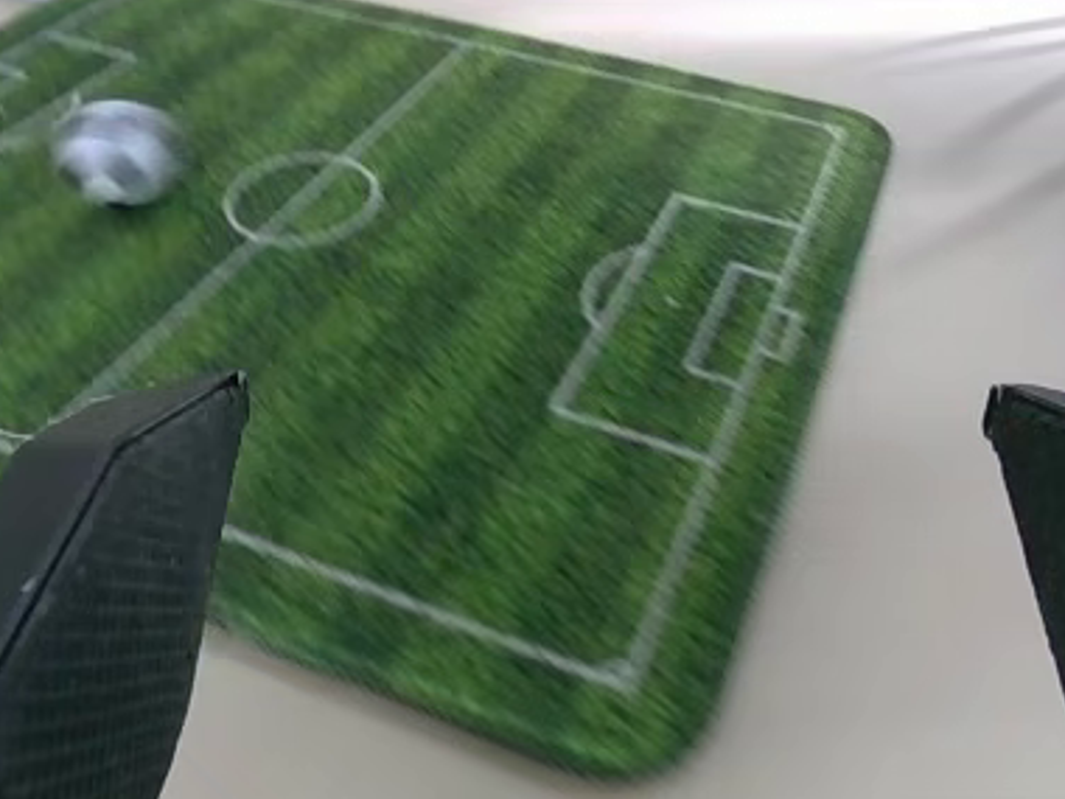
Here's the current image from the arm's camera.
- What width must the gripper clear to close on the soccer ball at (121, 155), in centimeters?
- about 2.5 centimeters
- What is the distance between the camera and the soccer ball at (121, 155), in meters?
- about 0.231 meters
